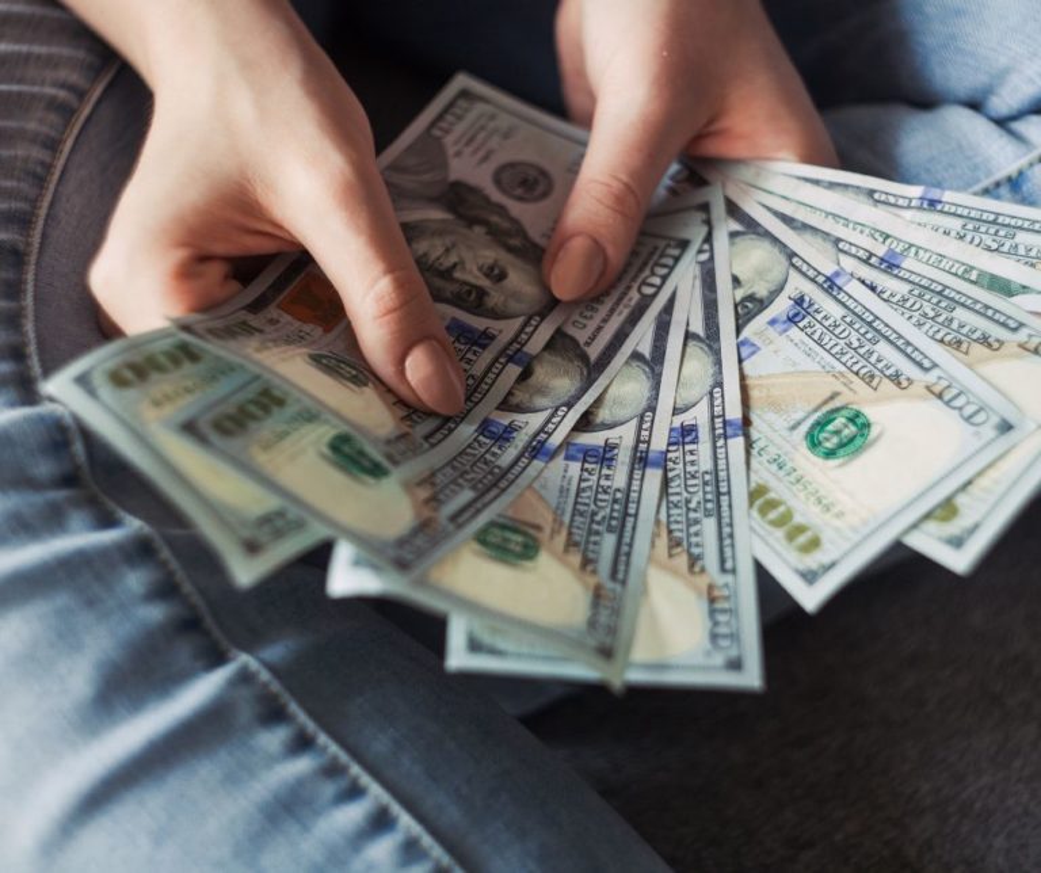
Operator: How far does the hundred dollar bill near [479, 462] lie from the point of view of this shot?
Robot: 0.401 metres
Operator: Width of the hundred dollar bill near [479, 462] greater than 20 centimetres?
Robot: nope
